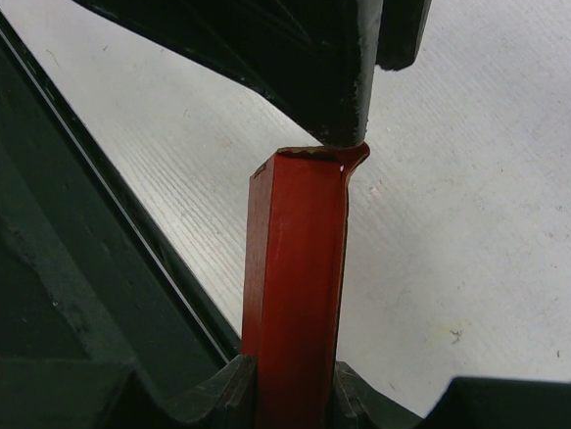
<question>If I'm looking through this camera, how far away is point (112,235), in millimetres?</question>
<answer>237 millimetres</answer>
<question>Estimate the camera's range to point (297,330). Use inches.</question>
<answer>4.2 inches</answer>
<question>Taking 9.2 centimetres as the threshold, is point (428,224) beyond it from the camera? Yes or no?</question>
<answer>yes</answer>
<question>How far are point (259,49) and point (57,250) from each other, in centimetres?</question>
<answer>21.7 centimetres</answer>
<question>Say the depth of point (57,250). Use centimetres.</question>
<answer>23.8 centimetres</answer>
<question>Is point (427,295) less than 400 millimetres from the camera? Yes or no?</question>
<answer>yes</answer>
